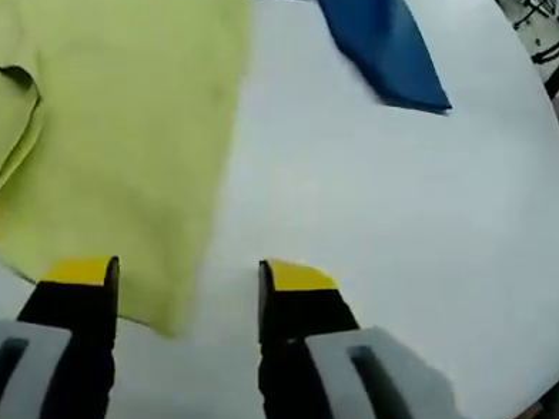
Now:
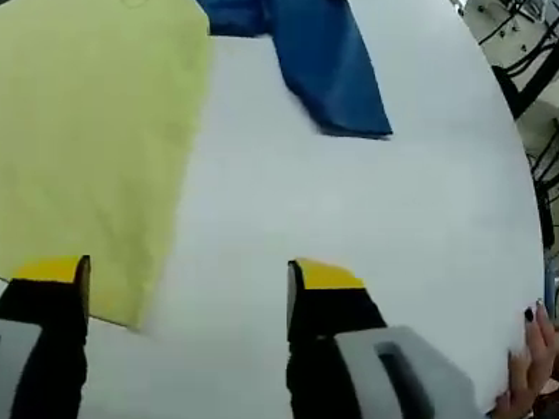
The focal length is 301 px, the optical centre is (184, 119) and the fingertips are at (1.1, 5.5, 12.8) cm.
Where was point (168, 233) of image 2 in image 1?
[209, 217]
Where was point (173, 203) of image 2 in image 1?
[214, 182]
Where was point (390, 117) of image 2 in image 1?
[446, 90]
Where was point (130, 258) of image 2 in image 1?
[167, 249]
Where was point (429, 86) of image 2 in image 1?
[475, 62]
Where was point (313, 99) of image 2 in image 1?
[368, 66]
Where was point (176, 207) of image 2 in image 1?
[218, 187]
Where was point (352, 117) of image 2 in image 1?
[410, 88]
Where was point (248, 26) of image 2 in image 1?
out of view
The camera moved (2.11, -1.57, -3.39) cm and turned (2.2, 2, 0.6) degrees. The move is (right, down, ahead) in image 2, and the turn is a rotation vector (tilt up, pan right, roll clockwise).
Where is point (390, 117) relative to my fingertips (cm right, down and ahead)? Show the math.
In image 1: (446, 90)
Lens distortion: too large to triangulate
Depth by eye ≈ 19.9 cm
Right of the camera ≈ 16.4 cm
Down from the camera ≈ -0.2 cm
Offset = (right, down, depth) - fingertips = (16.4, -0.2, 19.9) - (1.1, 5.5, 12.8) = (15.3, -5.7, 7.1) cm
Would closing now pinch that exact spot? no
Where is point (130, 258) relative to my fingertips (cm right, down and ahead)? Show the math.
In image 1: (167, 249)
Lens distortion: too large to triangulate
Depth by eye ≈ 15.9 cm
Right of the camera ≈ -3.1 cm
Down from the camera ≈ 8.1 cm
Offset = (right, down, depth) - fingertips = (-3.1, 8.1, 15.9) - (1.1, 5.5, 12.8) = (-4.2, 2.6, 3.1) cm
Would closing now pinch that exact spot? no
